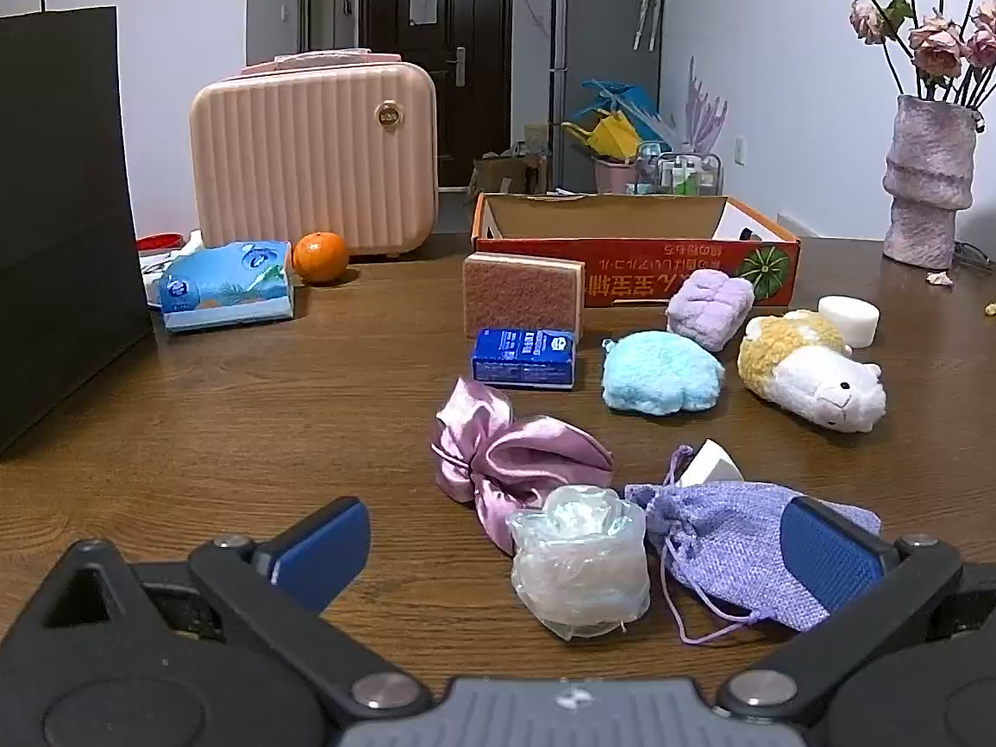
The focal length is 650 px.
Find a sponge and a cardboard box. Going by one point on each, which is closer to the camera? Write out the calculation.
Sponge: at (510, 291), depth ≈ 52.8 cm
Cardboard box: at (635, 243), depth ≈ 60.2 cm
Comparison: 52.8 < 60.2
Closer to the camera: sponge
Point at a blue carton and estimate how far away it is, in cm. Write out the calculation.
Position in the image: (510, 356)
Edge pixels: (473, 357), (574, 360)
Size in the image = √((574 - 473)² + (360 - 357)²) = 101 px
Real size ≈ 7.4 cm
Depth = focal length × real size / size in the image = 650 × 7.4 / 101 = 47.6 cm
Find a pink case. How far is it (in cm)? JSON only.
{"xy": [310, 142], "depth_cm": 67.6}
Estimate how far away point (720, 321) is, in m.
0.517
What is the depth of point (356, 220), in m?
0.724
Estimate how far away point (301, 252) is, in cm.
65.9
